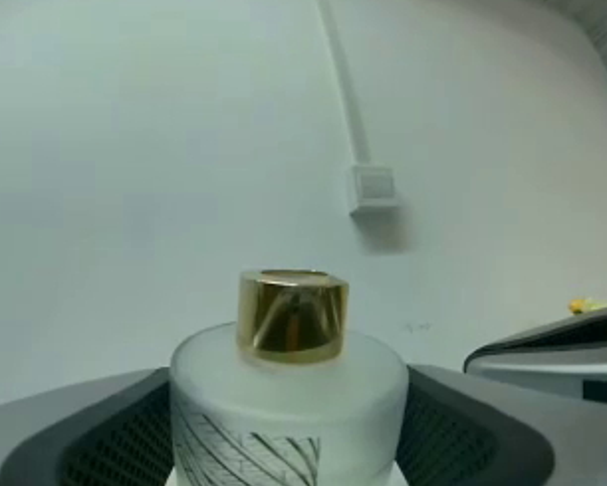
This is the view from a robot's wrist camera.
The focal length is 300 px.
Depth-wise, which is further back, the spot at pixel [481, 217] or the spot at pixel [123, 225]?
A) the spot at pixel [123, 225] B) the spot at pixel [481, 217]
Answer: B
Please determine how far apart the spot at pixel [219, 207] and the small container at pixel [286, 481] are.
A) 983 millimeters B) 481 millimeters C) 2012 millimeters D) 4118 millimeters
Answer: B
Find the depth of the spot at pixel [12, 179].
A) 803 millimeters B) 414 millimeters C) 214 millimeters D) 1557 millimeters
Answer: B
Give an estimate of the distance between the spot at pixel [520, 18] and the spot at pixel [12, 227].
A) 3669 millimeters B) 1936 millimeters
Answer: B
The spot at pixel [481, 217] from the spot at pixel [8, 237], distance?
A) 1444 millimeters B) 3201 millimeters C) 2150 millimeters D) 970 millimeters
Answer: D
